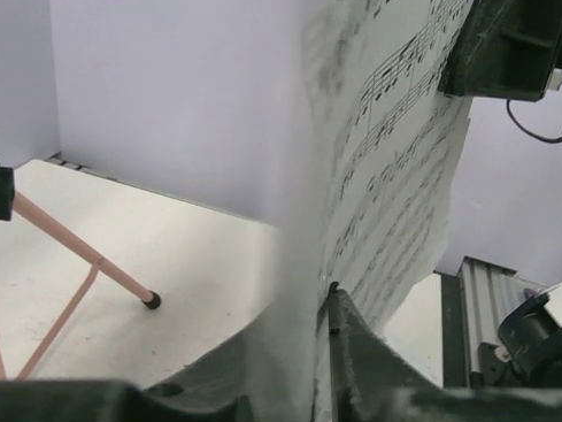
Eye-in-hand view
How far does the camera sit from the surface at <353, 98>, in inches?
3.7 inches
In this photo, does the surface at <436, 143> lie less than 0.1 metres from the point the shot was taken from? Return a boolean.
false
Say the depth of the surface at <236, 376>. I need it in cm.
8.0 centimetres
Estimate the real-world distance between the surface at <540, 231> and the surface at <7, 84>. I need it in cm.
85.2 centimetres
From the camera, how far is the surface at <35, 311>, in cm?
59.6 centimetres
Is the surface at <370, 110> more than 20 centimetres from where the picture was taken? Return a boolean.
false
